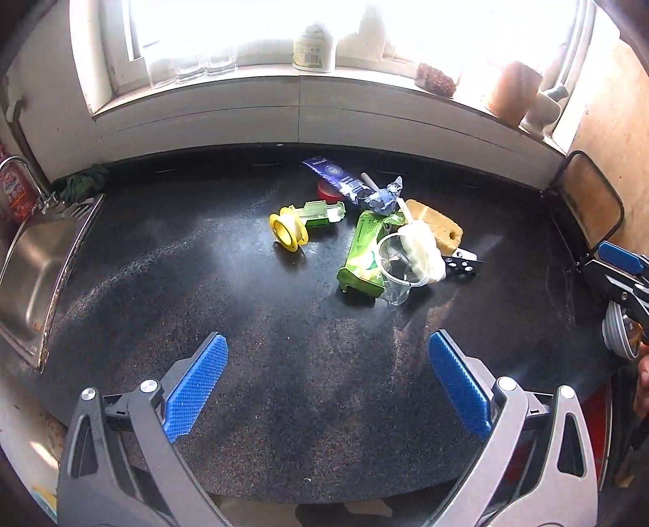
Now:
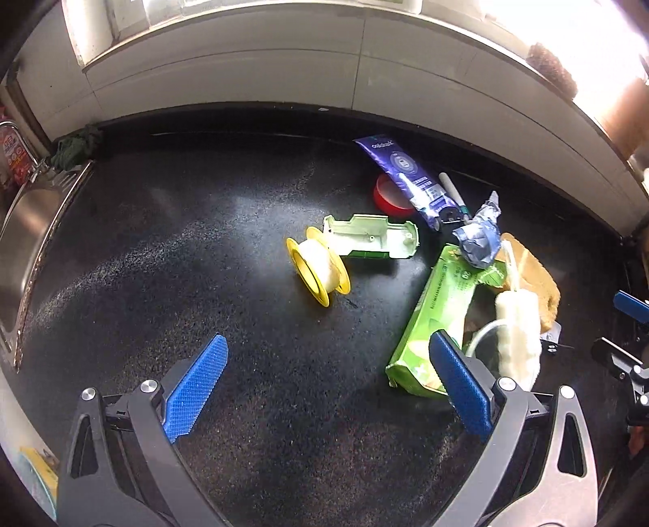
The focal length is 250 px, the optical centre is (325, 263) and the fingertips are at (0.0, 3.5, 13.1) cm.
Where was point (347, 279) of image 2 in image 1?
[306, 235]
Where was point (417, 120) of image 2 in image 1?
[342, 142]
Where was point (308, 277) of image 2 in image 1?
[284, 236]
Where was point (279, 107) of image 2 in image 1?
[249, 146]
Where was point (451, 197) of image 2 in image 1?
[367, 185]
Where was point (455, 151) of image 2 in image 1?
[375, 158]
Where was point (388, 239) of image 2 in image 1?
[328, 214]
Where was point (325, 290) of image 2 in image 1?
[295, 240]
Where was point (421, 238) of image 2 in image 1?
[348, 209]
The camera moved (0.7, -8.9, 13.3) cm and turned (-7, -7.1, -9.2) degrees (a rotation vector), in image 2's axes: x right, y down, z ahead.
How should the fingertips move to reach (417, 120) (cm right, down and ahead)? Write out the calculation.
In image 1: (342, 142)
Lens distortion: too large to triangulate
Depth by eye ≈ 24.9 cm
Right of the camera ≈ 10.9 cm
Down from the camera ≈ -17.1 cm
From the fingertips = (right, down, depth) - fingertips = (10.9, -17.1, 24.9) - (0.0, 3.5, 13.1) = (10.9, -20.6, 11.8) cm
If I closed now, would that point be between the fingertips? no
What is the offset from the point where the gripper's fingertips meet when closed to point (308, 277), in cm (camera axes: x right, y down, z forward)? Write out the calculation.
In image 1: (284, 236)
Lens distortion: small
Corrected for the turn = (284, 236) rotated by (7, 7.1, 9.2) degrees = (322, 201)
Parallax in y = 201 - 277 = -76 px
Pixels from centre = 201 - 263 = -62 px
Depth = (focal length * move down - pixels from centre * move ahead) / parallax = (250 * (-8.9) - (-62) * 13.3) / (-76) = (-2225 - (-824.6)) / (-76) = -1400.4 / (-76) = 18.4 cm
Right of the camera = (x - centre x) * depth / focal length = (308 - 325) * 18.4 / 250 = -1.3 cm
Down from the camera = (y - centre y) * depth / focal length = (277 - 263) * 18.4 / 250 = 1.0 cm
From the fingertips = (right, down, depth) - fingertips = (-1.3, 1.0, 18.4) - (0.0, 3.5, 13.1) = (-1.3, -2.5, 5.3) cm
If I closed now, would that point be between the fingertips? no
